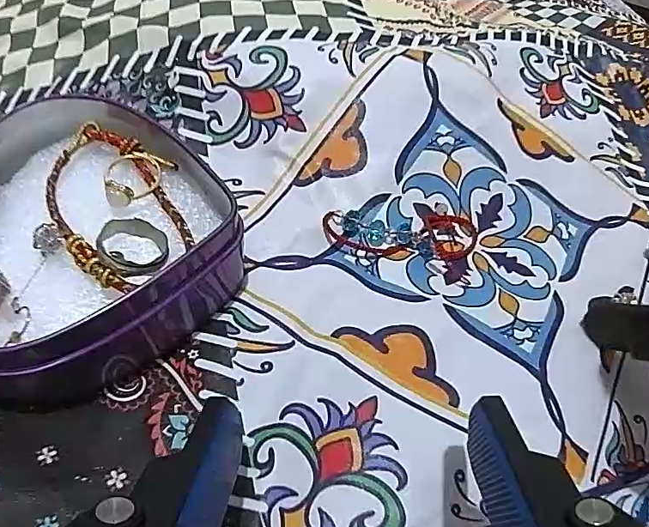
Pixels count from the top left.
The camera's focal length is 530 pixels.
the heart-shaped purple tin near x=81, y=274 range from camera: 14.0 centimeters
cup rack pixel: Cup rack not visible
